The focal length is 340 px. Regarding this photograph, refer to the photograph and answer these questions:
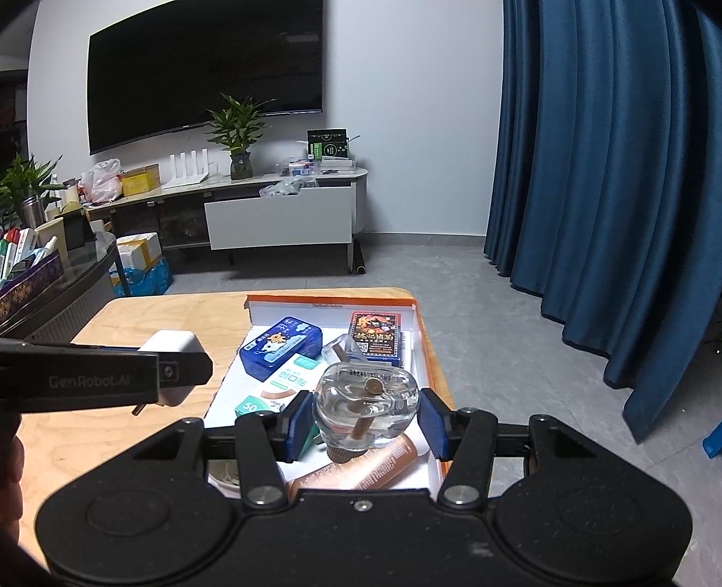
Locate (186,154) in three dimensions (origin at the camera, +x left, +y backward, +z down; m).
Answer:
(0.917, -1.415, -0.838)

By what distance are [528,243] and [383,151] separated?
0.835 meters

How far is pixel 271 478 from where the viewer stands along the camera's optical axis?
6.3cm

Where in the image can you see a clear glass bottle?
(365, 401)

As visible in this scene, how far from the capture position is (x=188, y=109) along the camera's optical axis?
1.280 m

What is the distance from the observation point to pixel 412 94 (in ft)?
4.512

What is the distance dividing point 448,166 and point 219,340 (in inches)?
60.71

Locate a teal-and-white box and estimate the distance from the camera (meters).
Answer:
(280, 383), 0.310 meters

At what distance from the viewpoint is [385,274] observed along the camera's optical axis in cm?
150.2

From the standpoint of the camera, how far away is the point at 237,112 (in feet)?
3.897

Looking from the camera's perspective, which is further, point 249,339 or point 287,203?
point 287,203

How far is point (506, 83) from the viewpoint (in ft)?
3.932

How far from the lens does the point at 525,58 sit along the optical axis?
995mm

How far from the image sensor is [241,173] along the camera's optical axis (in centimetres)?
134.7

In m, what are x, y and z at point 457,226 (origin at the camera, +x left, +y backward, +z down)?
(-0.520, -1.765, -0.497)

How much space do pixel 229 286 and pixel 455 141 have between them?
4.294ft

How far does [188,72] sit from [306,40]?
60.9cm

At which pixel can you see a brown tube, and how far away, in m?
(361,465), 0.250 m

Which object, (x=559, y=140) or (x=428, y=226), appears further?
(x=428, y=226)

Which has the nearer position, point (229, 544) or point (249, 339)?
point (229, 544)
